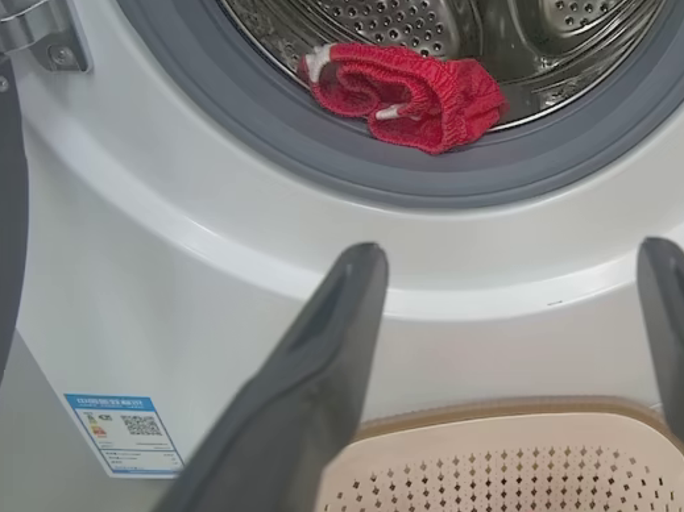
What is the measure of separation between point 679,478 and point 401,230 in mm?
268

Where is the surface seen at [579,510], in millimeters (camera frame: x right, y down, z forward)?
(196, 215, 524)

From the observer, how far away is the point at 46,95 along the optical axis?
0.406 meters

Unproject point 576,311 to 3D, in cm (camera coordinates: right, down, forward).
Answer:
(15.7, 4.0, 41.7)

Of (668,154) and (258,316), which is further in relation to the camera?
(258,316)

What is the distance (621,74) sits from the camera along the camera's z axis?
348 millimetres

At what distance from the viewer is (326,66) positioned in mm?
431

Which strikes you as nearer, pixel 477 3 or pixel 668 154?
pixel 668 154

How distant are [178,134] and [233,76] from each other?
50mm

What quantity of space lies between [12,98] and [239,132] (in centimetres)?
10.9

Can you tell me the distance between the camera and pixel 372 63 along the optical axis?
1.384 feet

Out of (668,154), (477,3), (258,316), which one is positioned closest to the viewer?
(668,154)

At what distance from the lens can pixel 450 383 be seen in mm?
484

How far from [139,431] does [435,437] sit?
24.3cm

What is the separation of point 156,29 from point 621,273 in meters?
0.311

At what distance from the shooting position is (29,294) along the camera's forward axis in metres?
0.493

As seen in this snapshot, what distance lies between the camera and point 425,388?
1.612ft

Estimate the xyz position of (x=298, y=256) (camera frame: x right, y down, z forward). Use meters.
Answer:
(-0.026, 0.000, 0.451)

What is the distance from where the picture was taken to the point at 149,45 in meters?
0.376

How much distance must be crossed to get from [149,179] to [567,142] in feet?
0.841

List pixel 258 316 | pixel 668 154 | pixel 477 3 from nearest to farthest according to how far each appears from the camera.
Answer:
pixel 668 154 < pixel 258 316 < pixel 477 3

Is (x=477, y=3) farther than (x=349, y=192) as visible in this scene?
Yes

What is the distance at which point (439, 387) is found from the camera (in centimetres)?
48.9
